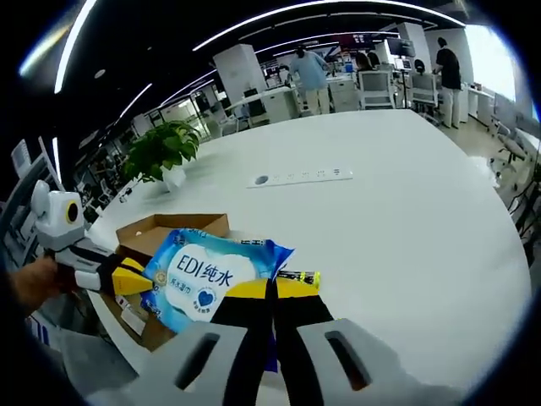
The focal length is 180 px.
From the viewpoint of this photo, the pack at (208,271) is 146 mm away.
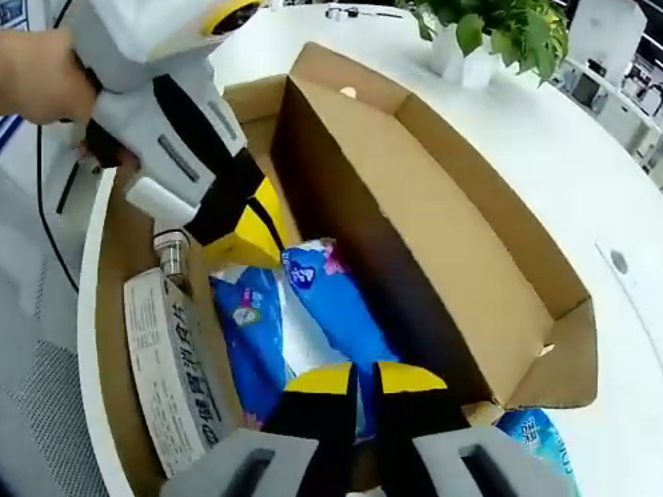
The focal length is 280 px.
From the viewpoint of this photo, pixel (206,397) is 128 mm away.
